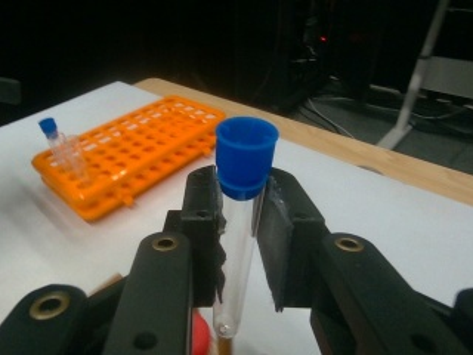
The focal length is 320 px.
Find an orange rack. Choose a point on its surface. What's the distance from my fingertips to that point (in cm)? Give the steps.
Where the fingertips would meet: pixel (231, 195), depth ~ 11.2 cm
Orange rack: pixel (142, 145), depth ~ 40.5 cm
Forward = object depth - fingertip depth = 40.5 - 11.2 = 29.3 cm
Right of the fingertips ~ -8.9 cm
Down from the fingertips ~ -4.6 cm
Total distance = sqrt(forward**2 + right**2 + down**2) = sqrt(29.3**2 + (-8.9)**2 + (-4.6)**2) = 31.0 cm
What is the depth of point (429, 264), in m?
0.297
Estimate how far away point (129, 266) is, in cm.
31.6
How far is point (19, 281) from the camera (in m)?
0.311
